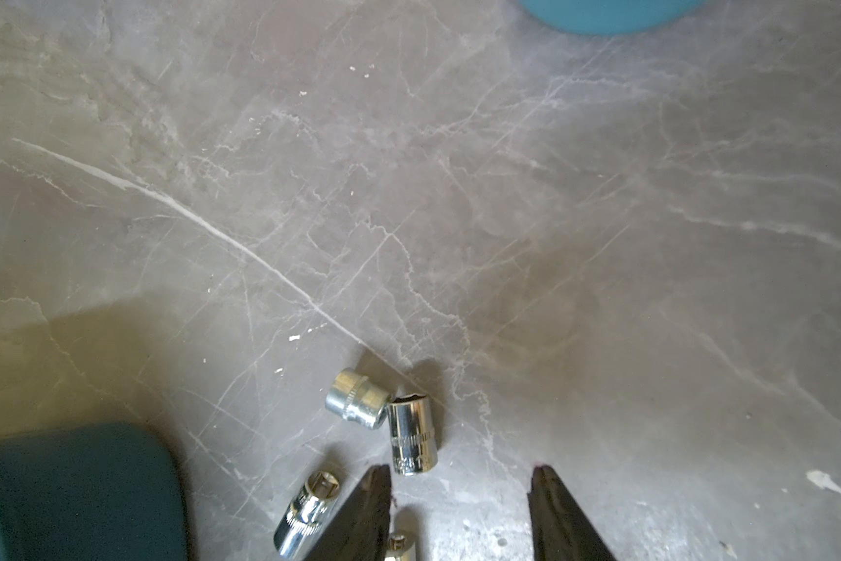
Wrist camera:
Query: Can u tell how long the small chrome steel socket at (357, 399) is
Result: ~0.024 m
Query: From where this photo was taken, how far away is the small chrome steel socket at (357, 399)?
Result: ~0.134 m
